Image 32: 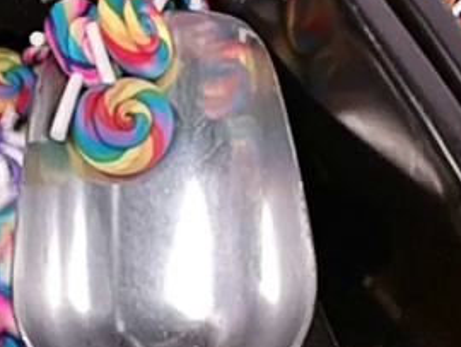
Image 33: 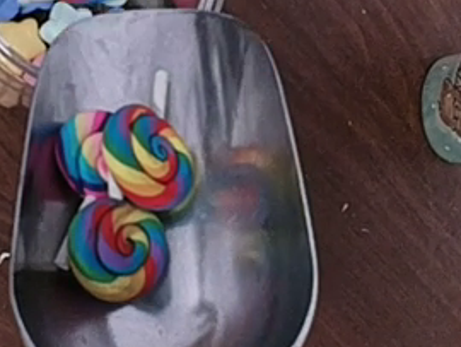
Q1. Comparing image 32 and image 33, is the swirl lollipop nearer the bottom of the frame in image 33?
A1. yes

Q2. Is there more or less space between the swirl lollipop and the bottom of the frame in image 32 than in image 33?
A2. more

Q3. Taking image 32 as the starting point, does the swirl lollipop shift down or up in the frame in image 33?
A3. down

